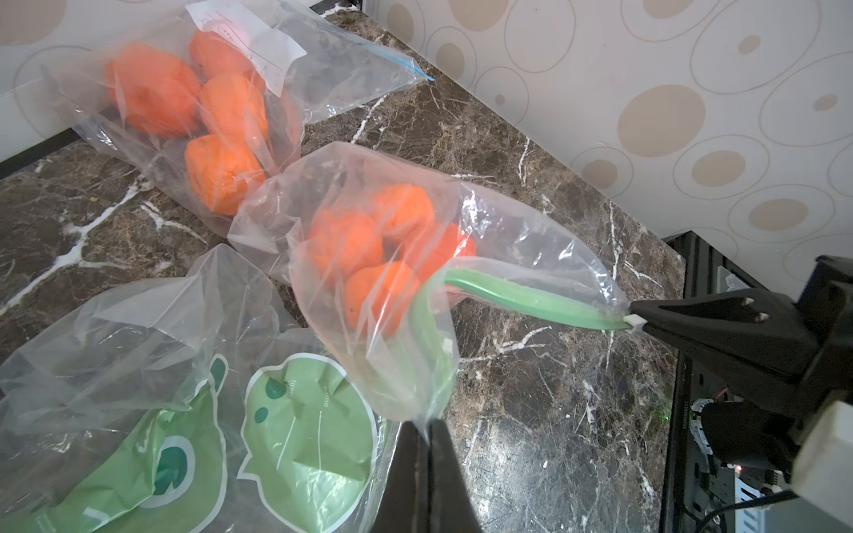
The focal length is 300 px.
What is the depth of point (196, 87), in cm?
28.2
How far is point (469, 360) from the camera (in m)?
0.325
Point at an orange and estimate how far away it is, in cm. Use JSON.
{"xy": [152, 84], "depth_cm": 26.2}
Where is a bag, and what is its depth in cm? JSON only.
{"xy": [185, 415], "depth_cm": 21.0}
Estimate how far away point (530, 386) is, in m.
0.334
